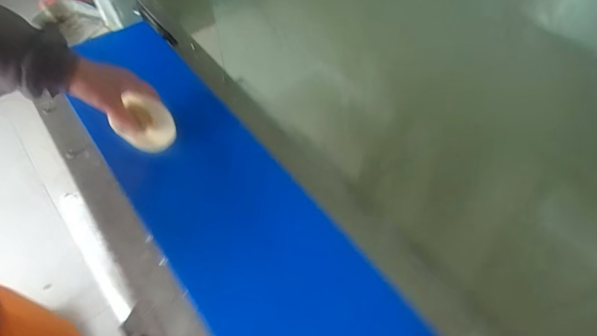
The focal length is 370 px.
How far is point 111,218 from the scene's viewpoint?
0.514m

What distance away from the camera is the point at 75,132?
0.602 meters

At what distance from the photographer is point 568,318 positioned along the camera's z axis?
1.303m

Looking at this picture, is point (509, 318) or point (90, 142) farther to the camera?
point (509, 318)

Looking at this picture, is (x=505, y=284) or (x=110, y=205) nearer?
(x=110, y=205)

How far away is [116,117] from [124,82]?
5.1cm

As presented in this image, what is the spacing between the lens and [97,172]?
1.776 feet

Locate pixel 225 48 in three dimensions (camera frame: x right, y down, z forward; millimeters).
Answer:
(-270, -445, 1392)

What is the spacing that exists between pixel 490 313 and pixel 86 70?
1.557 m

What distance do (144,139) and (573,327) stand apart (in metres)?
1.505

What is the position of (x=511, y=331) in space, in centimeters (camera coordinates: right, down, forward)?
(79.1, 61.0, 139.1)

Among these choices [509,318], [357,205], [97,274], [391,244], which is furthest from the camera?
[357,205]

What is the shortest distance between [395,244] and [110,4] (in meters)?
1.786

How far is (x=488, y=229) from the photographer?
1.510 m

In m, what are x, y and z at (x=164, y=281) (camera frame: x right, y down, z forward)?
(-0.165, 0.139, 0.461)

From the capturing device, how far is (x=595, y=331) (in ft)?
4.091

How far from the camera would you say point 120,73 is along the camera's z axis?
0.523 metres

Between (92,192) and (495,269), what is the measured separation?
4.846 ft

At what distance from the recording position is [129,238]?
0.502 metres

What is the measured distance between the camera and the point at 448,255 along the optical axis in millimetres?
1574

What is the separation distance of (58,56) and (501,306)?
159.0cm

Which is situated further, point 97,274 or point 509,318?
point 509,318

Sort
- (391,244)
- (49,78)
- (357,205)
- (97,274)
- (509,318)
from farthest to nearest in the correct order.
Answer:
(357,205), (391,244), (509,318), (97,274), (49,78)
